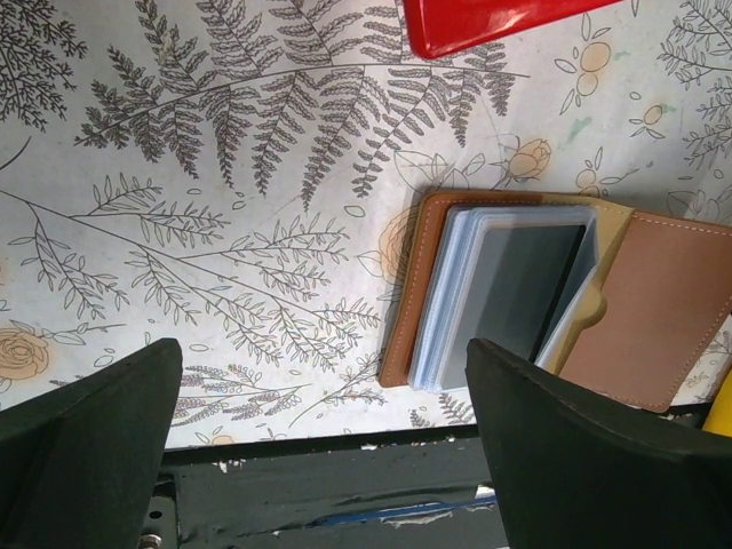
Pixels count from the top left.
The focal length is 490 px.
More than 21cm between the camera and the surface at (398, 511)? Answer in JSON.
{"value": true}
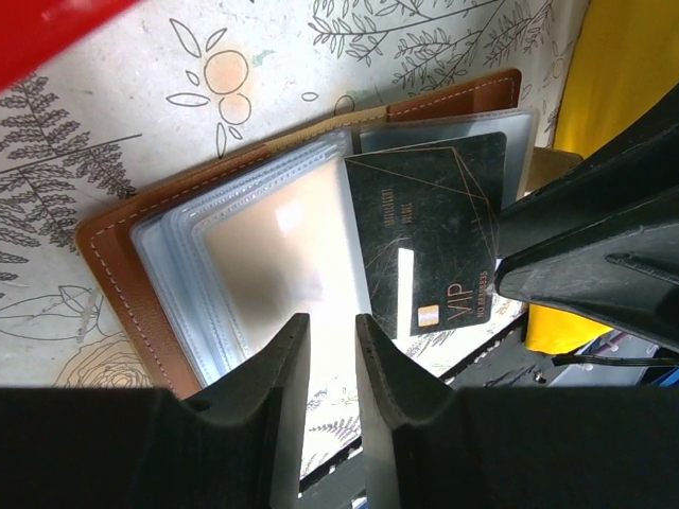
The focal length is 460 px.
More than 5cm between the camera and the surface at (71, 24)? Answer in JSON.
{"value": true}
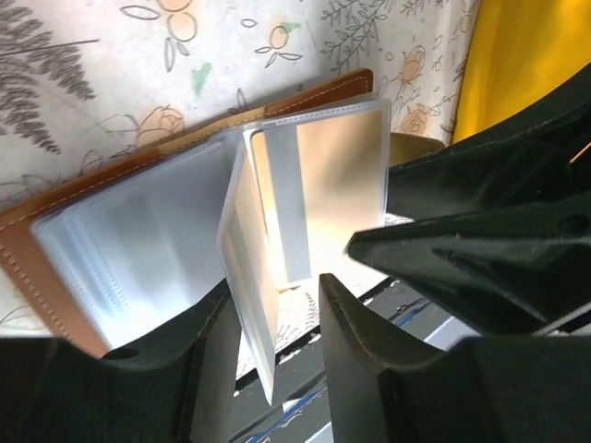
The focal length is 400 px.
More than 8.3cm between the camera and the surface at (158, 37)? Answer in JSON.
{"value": true}
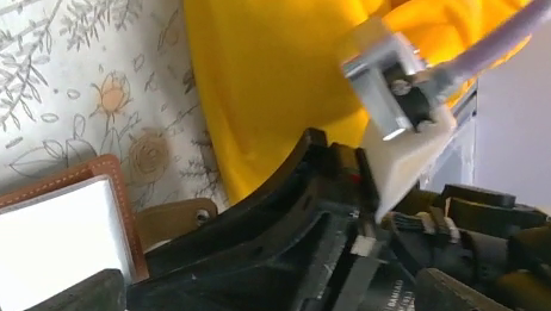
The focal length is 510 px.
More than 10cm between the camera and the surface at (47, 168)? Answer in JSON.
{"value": true}
